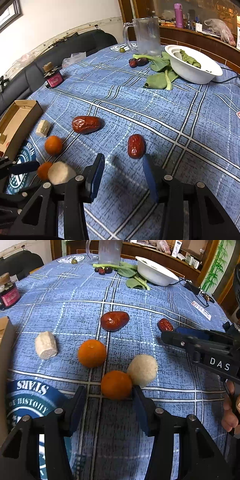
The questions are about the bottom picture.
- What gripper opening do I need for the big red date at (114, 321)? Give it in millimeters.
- 29 millimeters
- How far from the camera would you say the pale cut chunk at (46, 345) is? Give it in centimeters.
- 12.4 centimeters
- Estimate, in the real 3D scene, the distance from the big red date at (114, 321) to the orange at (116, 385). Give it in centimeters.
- 9.0 centimeters
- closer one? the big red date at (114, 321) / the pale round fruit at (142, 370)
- the pale round fruit
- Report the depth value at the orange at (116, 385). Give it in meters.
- 0.107 meters
